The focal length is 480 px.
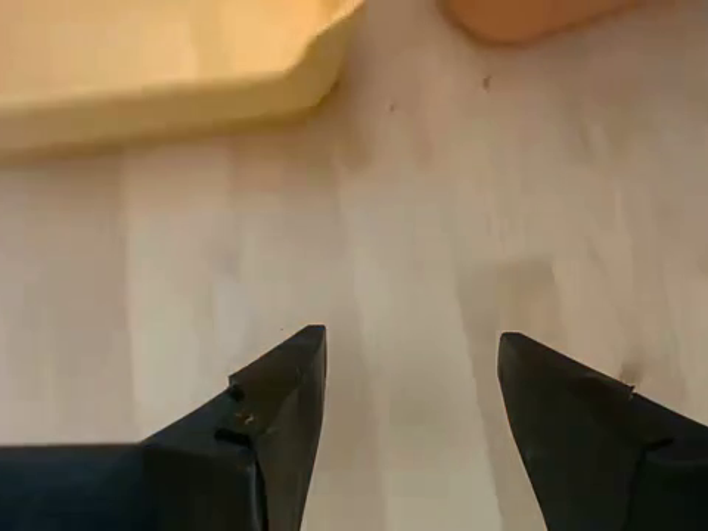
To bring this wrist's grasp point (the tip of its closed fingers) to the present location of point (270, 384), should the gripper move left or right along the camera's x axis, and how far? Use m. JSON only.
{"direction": "left", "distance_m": 0.030}

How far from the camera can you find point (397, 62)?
238mm

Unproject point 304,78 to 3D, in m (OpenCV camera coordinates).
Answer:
(-0.019, -0.073, 0.188)

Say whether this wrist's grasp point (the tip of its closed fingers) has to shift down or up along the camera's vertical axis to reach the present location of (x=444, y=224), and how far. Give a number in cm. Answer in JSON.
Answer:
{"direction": "up", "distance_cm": 3.9}

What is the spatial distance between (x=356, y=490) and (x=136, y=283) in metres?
0.127

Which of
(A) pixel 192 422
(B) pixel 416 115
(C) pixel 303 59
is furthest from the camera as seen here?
(B) pixel 416 115

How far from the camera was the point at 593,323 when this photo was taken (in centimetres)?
21.8

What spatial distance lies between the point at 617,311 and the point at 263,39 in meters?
0.214

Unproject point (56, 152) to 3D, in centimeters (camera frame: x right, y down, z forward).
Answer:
(-13.0, -5.0, 21.7)

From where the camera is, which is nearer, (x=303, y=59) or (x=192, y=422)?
(x=192, y=422)

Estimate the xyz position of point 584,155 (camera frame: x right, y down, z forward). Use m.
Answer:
(0.117, -0.056, 0.235)

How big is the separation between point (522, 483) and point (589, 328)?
0.077 m

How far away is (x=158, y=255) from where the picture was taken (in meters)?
0.210

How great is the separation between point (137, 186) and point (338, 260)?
0.309ft

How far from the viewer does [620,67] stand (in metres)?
0.247

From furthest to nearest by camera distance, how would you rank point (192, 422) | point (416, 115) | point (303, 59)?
point (416, 115)
point (303, 59)
point (192, 422)

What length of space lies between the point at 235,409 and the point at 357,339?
14.3cm

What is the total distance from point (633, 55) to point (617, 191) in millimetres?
80

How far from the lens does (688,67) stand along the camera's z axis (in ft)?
0.822

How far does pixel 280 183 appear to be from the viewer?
0.221m

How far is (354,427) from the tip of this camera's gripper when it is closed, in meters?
0.106

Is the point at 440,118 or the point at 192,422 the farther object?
the point at 440,118

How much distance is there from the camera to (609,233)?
0.747ft

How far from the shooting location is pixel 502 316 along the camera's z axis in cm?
21.6

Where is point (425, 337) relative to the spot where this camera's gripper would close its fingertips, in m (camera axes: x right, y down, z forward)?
(0.016, 0.012, 0.103)

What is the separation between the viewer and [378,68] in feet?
0.775
